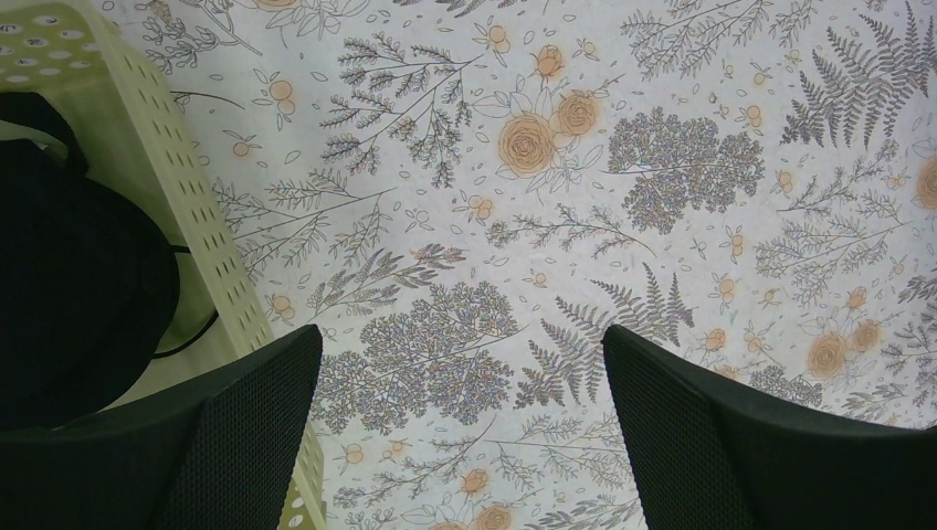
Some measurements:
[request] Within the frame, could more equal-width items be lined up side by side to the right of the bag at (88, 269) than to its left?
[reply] yes
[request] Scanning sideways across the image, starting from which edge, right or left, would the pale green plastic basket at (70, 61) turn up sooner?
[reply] left
